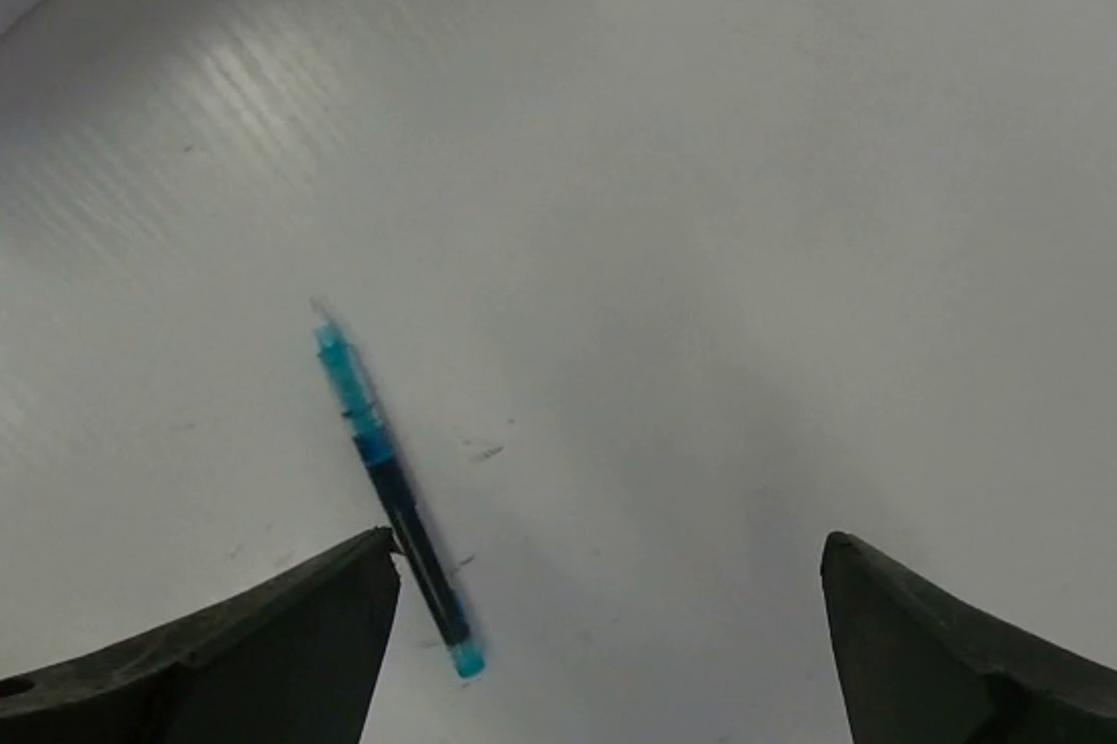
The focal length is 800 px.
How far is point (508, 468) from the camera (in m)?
0.241
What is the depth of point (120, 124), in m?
0.190
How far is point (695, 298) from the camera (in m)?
0.241
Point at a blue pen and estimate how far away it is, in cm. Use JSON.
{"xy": [370, 433], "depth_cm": 22.6}
